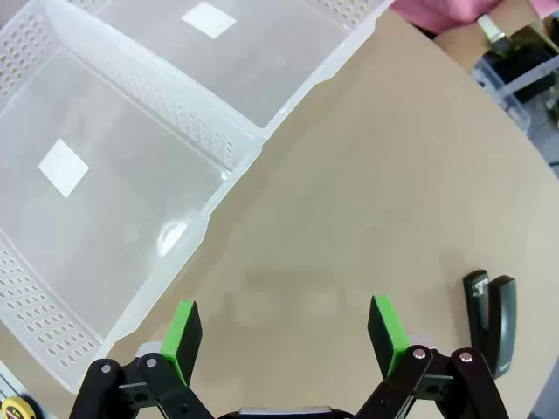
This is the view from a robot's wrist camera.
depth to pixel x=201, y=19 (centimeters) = 28
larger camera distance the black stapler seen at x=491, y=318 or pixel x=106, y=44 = black stapler seen at x=491, y=318
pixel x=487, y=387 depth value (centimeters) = 7
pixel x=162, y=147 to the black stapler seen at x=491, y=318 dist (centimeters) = 35
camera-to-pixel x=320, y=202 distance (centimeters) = 28
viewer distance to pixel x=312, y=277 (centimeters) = 27
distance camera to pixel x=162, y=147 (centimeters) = 26
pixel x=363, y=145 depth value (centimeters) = 29
